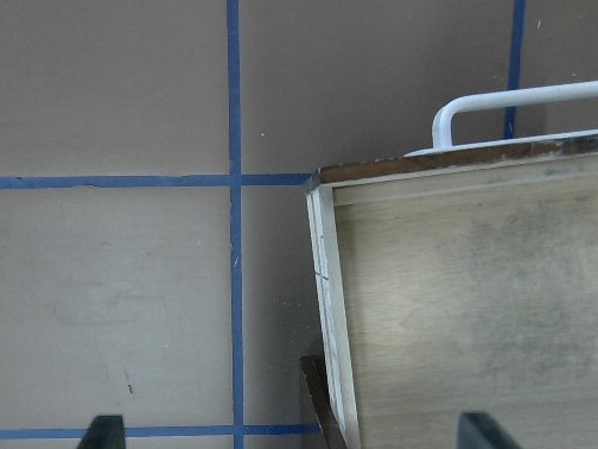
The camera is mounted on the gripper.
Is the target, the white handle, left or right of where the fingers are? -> right
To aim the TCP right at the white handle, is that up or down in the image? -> up
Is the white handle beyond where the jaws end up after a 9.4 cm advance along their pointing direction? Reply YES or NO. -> YES
